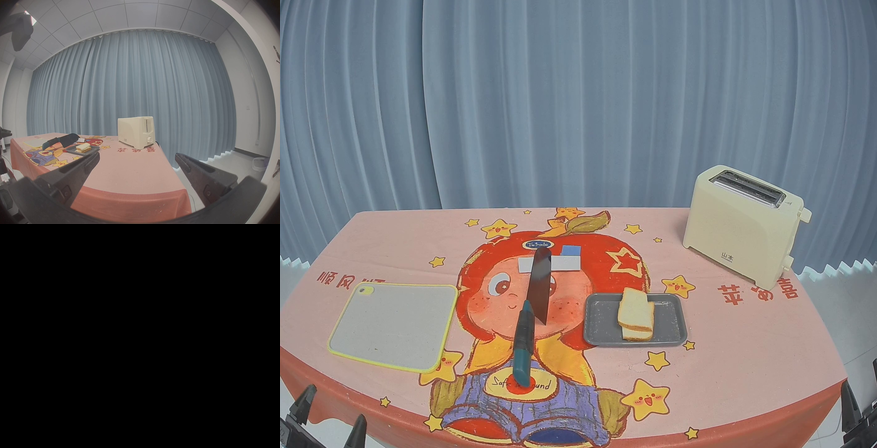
I want the one farther from the camera, pixel [102, 44] or the toaster at pixel [136, 131].
pixel [102, 44]
is pixel [102, 100] more distant from the lens than pixel [107, 183]
Reply YES or NO.
YES
Tell me the distance from the viewpoint to pixel [193, 63]. In cm, please. Leave out the unit.
125.8
camera to pixel [85, 129] distance pls
In cm, please. Leave out the unit.
118.3
How far apart, point to point, are the toaster at pixel [136, 131] and pixel [107, 183] (cm)? Leave out the unit.
26.0
How far away does pixel [172, 133] sit from the point where this was shot (cm)? Leave out the unit.
118.7
how far away is pixel [85, 129] from pixel [102, 100]
In cm, please. Leave out the unit.
57.1
